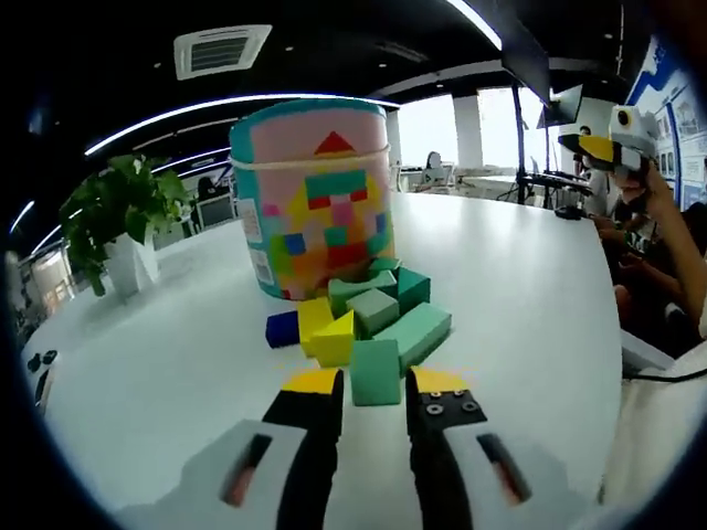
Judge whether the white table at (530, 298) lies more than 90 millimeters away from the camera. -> yes
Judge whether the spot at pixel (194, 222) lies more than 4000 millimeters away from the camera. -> no
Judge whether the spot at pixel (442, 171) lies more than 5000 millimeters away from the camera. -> no
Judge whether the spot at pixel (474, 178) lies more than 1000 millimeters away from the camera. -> yes
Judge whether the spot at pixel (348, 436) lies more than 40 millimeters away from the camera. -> yes
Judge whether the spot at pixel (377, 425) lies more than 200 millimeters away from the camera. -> no
